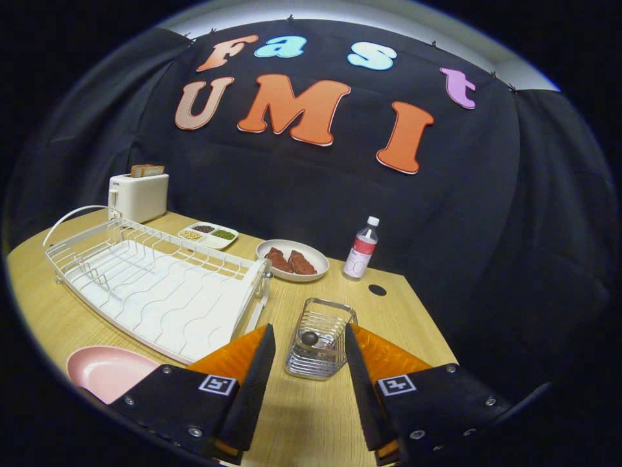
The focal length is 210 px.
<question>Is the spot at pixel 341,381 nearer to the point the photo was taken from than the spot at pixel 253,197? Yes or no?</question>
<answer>Yes</answer>
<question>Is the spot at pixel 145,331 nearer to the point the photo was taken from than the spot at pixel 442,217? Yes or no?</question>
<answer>Yes</answer>
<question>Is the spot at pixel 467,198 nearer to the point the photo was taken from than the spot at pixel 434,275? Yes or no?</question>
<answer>Yes</answer>
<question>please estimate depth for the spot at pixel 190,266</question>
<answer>Around 36.3cm</answer>
